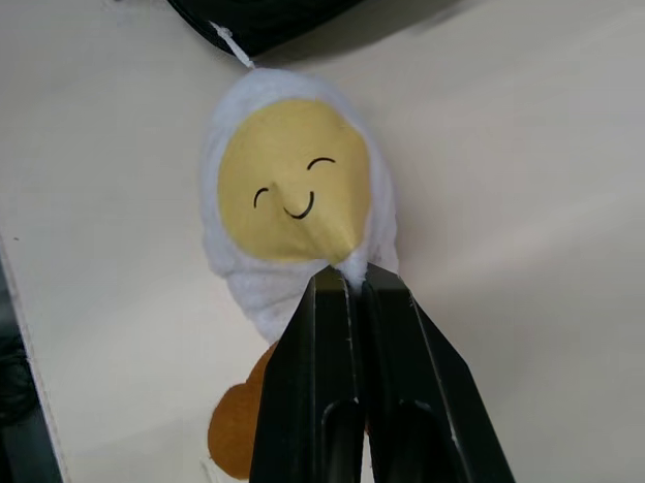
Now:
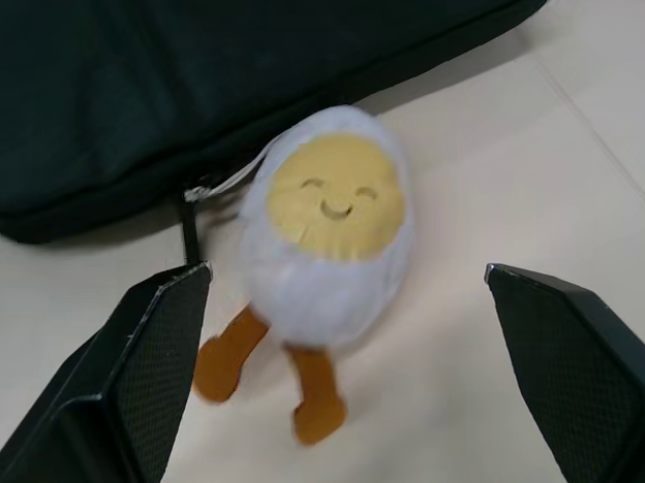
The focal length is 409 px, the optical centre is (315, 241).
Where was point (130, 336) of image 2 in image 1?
on the gripper
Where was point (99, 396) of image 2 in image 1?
on the gripper
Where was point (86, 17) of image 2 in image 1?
out of view
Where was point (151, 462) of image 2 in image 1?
on the gripper
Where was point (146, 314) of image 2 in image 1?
on the gripper
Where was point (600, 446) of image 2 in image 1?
on the gripper
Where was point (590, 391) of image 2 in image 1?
on the gripper
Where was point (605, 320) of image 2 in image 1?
on the gripper
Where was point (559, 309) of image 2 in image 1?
on the gripper
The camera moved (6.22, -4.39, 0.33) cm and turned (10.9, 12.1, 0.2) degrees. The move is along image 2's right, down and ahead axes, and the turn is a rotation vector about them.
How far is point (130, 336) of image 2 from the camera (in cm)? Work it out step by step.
Match in image 1: it moves with the camera, so can't triangulate
Estimated depth ~ 6.4 cm
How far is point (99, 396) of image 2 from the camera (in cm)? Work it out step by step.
Match in image 1: it moves with the camera, so can't triangulate
Estimated depth ~ 5.6 cm
